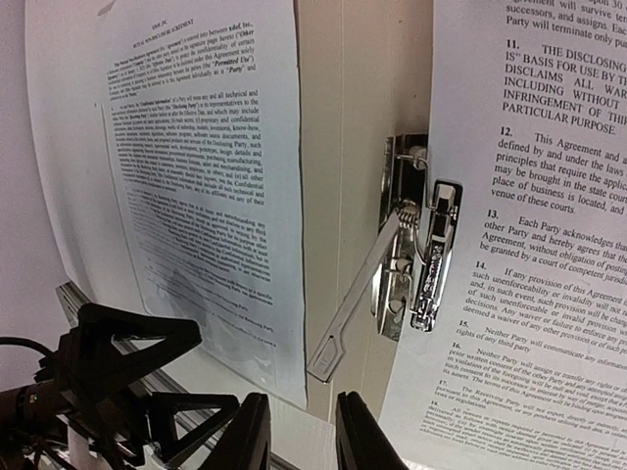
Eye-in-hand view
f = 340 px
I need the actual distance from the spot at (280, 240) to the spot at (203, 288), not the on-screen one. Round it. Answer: 10 cm
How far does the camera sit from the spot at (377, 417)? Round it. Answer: 19 cm
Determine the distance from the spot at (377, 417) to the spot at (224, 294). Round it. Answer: 13 cm
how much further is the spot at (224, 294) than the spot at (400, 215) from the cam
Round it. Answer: 10 cm
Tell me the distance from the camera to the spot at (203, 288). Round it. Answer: 24 cm
